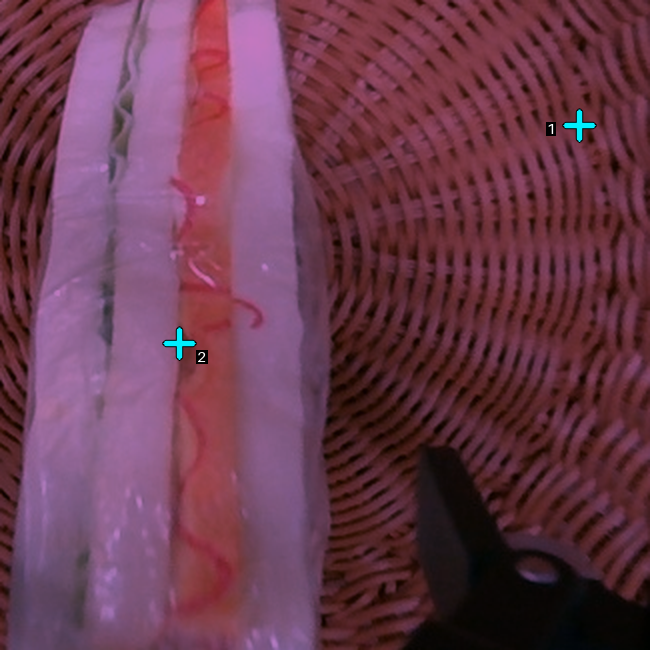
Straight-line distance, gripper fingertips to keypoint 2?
~1.5 in
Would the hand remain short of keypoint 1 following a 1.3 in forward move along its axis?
yes
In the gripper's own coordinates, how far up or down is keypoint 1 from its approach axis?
up 2.7 in
